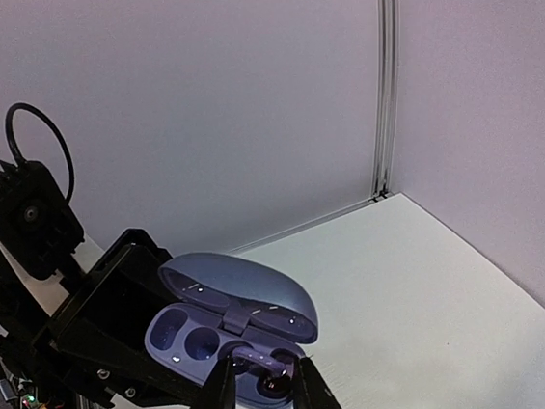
Is the point at 292,360 out past 5 centimeters from the camera? Reply YES or NO. YES
From where the camera stands, is the point at 196,356 or the point at 544,229 closer? point at 196,356
What's the depth to the point at 217,46? Report lengths in cm. 49.1
What is the direct line distance between the point at 217,46 and the point at 498,189? Report lengths in cm. 54.2
